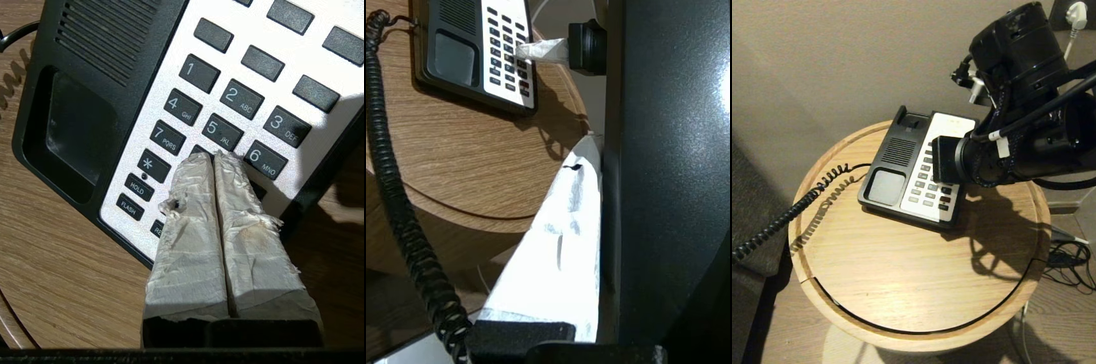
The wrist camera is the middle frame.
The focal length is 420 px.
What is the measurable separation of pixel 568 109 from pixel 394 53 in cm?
25.1

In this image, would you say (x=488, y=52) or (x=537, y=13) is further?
(x=537, y=13)

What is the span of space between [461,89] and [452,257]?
18.3 cm

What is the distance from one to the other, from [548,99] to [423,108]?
0.654 ft

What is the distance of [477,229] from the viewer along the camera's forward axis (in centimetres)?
43.8

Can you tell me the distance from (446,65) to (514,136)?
0.117 meters

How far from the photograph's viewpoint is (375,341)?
94.3 centimetres

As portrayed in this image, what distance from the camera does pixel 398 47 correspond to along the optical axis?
1.621 feet

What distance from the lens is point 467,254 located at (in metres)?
0.469

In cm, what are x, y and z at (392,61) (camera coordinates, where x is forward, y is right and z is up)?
(48.4, -16.4, 13.1)

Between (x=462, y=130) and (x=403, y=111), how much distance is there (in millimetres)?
64

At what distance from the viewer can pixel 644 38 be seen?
10.4 cm

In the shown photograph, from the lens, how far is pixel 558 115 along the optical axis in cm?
61.8

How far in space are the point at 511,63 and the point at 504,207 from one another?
0.624 feet

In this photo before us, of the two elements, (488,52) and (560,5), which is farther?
(560,5)

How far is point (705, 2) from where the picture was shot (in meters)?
0.106

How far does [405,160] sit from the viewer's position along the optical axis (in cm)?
43.8

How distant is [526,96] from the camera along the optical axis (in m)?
0.547

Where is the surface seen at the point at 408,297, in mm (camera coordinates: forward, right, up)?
(1023, -305, -260)

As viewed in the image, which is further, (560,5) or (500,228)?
(560,5)

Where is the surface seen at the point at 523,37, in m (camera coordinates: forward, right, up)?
(0.577, -0.030, 0.197)
